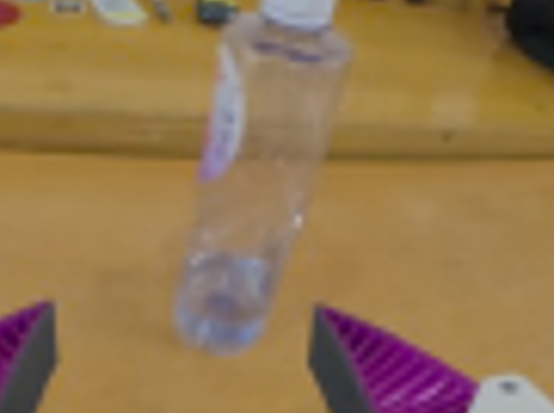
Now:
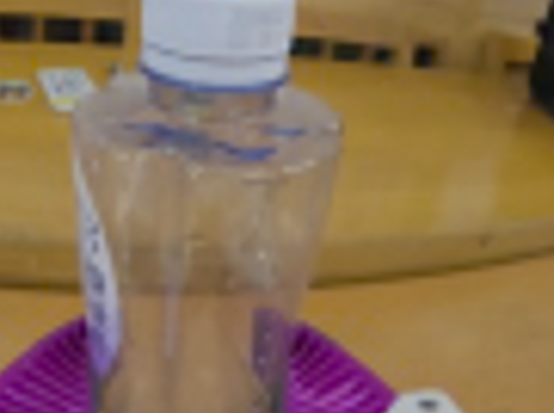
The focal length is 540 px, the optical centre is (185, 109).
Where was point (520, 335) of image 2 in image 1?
[474, 213]
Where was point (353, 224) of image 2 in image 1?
[344, 114]
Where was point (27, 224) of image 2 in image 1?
[101, 102]
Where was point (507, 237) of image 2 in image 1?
[468, 138]
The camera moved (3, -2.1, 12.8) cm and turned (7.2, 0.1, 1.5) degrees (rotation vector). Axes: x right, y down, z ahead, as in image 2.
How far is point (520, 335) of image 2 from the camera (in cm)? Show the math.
Same point in image 1: (474, 213)
Lens distortion: too large to triangulate
Depth by eye ≈ 32.7 cm
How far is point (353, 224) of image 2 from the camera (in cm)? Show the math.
Same point in image 1: (344, 114)
Lens distortion: too large to triangulate
Depth by eye ≈ 38.7 cm
